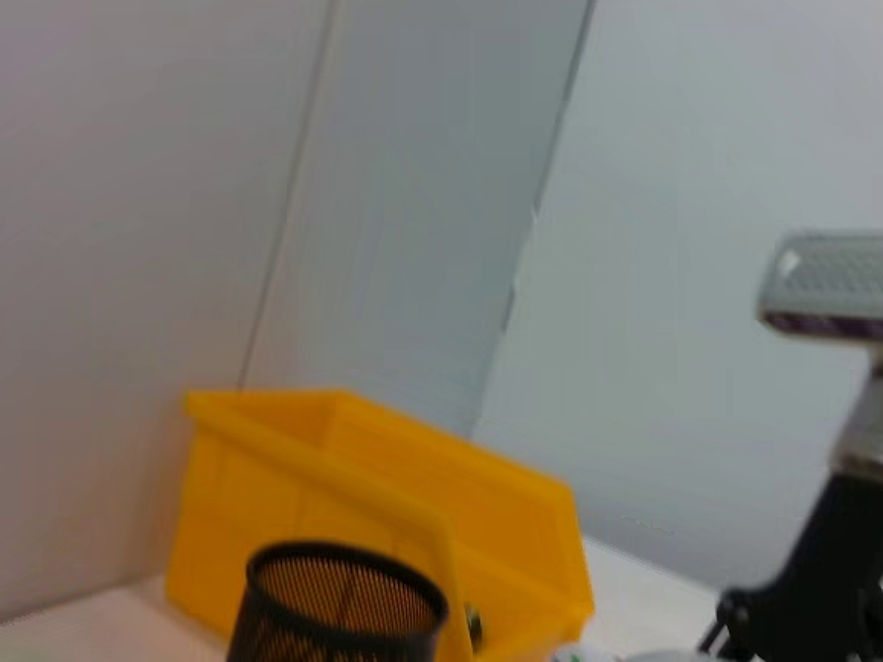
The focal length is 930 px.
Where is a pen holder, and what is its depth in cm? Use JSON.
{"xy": [337, 607], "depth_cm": 40.9}
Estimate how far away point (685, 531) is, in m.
0.909
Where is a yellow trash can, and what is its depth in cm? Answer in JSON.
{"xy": [375, 494], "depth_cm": 45.3}
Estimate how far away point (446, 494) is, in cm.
57.9
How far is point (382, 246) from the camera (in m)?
0.689
